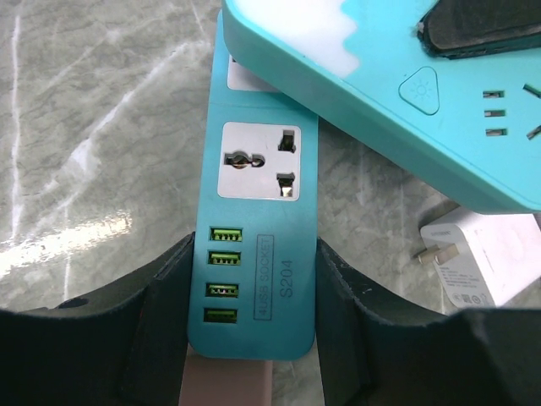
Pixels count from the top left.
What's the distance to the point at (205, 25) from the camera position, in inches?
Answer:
7.2
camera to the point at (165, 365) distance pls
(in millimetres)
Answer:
98
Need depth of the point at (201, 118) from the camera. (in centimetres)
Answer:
17.4
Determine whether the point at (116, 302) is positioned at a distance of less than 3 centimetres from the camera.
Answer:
No.
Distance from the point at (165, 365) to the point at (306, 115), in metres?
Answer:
0.105
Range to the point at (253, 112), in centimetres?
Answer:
13.7
